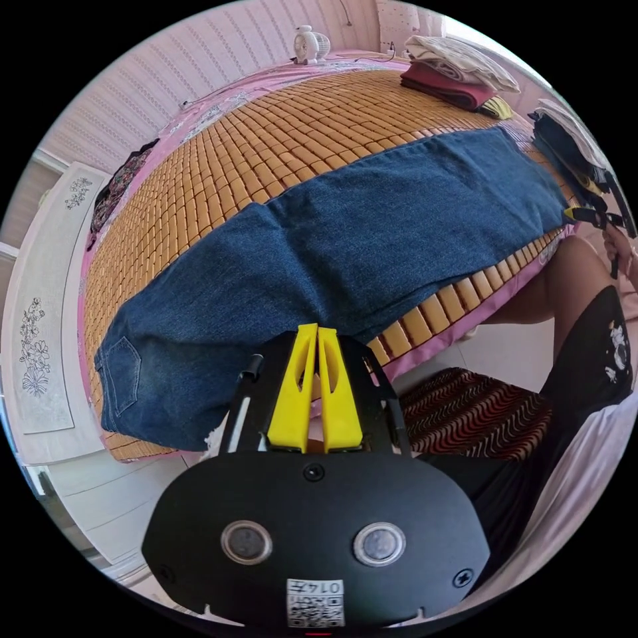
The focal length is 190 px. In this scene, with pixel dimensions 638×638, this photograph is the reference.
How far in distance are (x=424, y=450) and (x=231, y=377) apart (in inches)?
18.06

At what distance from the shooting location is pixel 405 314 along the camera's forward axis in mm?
196

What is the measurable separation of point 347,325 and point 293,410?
0.466 ft

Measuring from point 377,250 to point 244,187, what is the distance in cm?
27.4

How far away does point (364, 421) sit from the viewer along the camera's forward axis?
66 millimetres

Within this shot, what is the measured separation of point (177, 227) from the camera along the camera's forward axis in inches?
11.56

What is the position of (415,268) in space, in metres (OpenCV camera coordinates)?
(0.108, -0.064, 0.192)

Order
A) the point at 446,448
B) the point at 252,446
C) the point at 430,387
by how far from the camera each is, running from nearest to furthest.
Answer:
1. the point at 252,446
2. the point at 446,448
3. the point at 430,387

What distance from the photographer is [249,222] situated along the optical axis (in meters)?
0.22

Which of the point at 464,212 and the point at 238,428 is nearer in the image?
the point at 238,428

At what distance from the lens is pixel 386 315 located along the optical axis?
19.5 cm

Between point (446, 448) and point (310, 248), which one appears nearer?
point (310, 248)

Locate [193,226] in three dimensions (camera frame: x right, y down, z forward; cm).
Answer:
(-24.7, -18.9, 28.1)

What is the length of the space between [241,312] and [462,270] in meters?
0.28

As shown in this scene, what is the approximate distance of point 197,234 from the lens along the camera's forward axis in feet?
0.90

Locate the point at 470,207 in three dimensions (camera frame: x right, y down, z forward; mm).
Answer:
(220, -173, 189)

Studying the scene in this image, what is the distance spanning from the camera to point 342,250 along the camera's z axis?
21.0cm

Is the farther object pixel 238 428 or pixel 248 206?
pixel 248 206

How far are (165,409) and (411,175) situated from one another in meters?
0.53

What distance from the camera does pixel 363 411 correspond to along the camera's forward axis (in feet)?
0.23

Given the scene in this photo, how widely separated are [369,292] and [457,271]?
11.7 centimetres

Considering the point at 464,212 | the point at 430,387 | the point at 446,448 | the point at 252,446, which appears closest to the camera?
the point at 252,446

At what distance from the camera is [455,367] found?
2.107 ft
